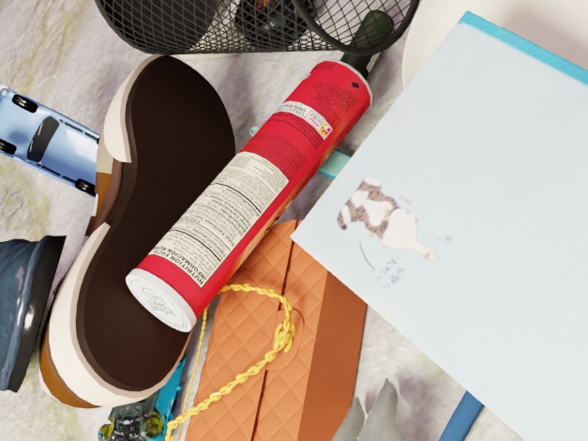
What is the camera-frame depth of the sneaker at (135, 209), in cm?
64.9
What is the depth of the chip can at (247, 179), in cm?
58.0
